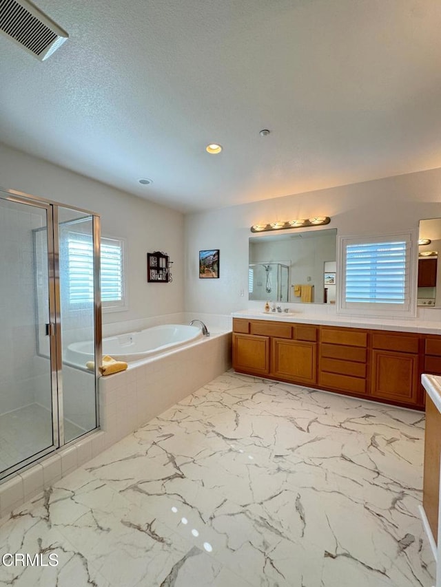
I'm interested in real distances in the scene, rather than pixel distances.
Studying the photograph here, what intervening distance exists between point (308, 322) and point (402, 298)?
1.13m

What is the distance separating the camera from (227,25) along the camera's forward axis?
4.14ft

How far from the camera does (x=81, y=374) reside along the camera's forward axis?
2162 millimetres

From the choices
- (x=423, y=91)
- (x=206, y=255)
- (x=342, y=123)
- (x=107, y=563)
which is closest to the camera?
(x=107, y=563)

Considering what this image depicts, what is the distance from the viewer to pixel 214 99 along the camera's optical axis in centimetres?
176

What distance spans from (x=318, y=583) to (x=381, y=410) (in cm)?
202

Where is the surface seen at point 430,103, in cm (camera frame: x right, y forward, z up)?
(148, 178, 134)

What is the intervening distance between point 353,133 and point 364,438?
2.63 m

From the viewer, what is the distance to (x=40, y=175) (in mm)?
2654

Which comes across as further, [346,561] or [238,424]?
[238,424]

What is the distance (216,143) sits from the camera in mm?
2303

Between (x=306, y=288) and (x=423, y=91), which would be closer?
(x=423, y=91)

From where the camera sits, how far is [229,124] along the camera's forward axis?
2033 mm

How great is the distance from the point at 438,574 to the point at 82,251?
2850 millimetres

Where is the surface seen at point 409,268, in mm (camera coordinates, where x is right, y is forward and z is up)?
(2246, 2988, 303)

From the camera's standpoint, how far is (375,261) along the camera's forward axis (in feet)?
10.4

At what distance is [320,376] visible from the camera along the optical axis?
122 inches

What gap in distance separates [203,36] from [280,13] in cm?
39

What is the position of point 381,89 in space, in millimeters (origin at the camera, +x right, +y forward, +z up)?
(1056, 1651, 1343)

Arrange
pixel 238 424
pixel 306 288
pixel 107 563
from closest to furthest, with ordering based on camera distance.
pixel 107 563 → pixel 238 424 → pixel 306 288

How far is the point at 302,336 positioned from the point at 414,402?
50.4 inches

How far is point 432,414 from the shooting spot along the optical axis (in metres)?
1.36
